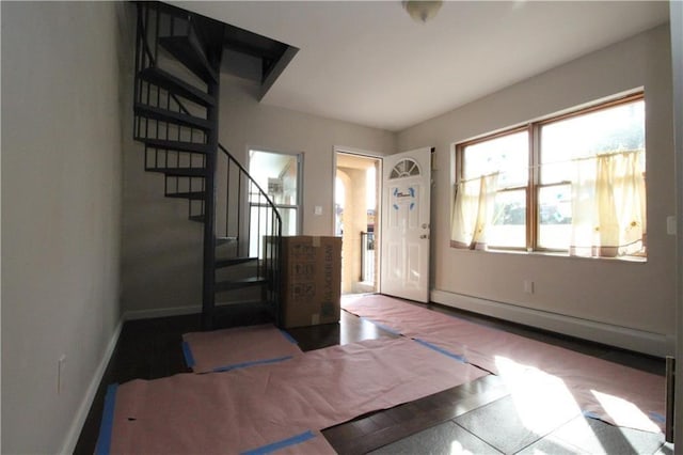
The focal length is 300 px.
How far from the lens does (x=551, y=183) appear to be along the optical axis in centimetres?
311

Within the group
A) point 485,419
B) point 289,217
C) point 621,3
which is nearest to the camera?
point 485,419

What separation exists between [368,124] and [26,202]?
432cm

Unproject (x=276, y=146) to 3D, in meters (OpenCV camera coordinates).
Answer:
(-0.88, -1.10, 4.02)

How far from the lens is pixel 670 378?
101 cm

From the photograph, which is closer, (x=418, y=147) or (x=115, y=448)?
(x=115, y=448)

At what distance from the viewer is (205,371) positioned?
81.0 inches

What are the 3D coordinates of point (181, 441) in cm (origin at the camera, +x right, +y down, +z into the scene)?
(-74, 99, 136)

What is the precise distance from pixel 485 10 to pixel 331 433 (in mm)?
2980

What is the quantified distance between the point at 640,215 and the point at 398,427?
2.70m

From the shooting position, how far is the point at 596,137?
2822 mm

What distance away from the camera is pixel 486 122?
3.66 metres

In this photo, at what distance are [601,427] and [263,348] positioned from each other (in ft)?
7.23

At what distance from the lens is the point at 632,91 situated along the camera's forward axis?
8.41 ft

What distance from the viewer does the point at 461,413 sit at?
1.62 m

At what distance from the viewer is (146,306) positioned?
10.6 ft

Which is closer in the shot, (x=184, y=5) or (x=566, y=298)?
(x=184, y=5)

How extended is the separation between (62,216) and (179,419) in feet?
3.69

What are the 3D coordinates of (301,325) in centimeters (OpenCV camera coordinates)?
(-42, 102, 308)

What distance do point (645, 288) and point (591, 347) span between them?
0.65 metres

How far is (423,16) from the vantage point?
2.14m

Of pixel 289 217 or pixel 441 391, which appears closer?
pixel 441 391

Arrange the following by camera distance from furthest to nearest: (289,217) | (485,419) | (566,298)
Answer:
1. (289,217)
2. (566,298)
3. (485,419)
